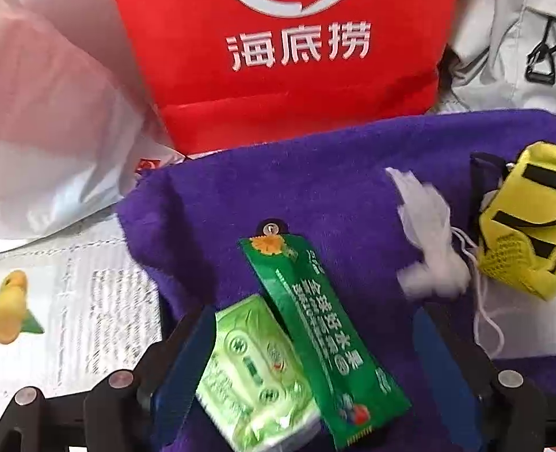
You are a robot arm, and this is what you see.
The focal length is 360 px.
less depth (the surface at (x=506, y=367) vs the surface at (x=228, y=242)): The surface at (x=506, y=367).
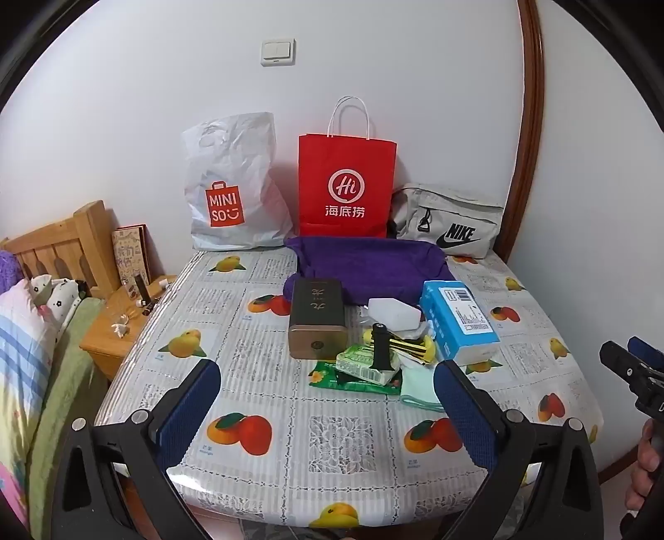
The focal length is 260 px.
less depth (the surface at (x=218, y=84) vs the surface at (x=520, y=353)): The surface at (x=520, y=353).
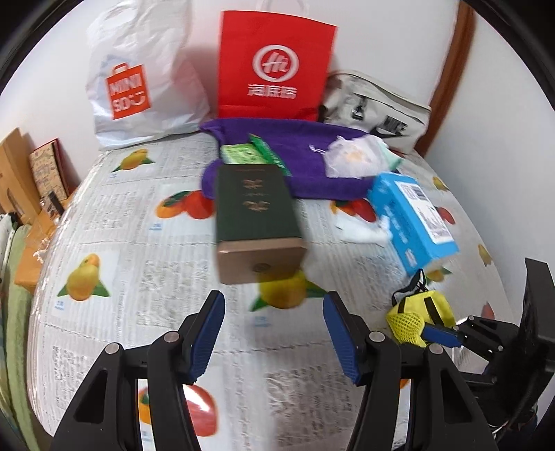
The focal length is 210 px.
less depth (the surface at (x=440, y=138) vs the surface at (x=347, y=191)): The surface at (x=347, y=191).
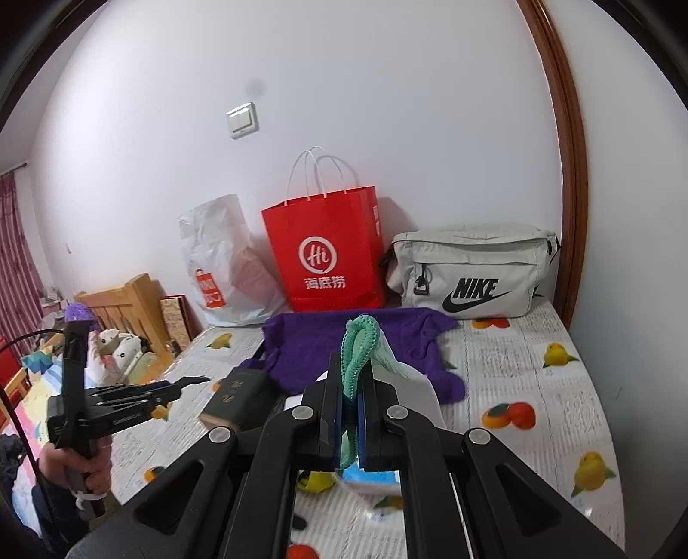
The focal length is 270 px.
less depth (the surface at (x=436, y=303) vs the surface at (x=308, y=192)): The surface at (x=436, y=303).
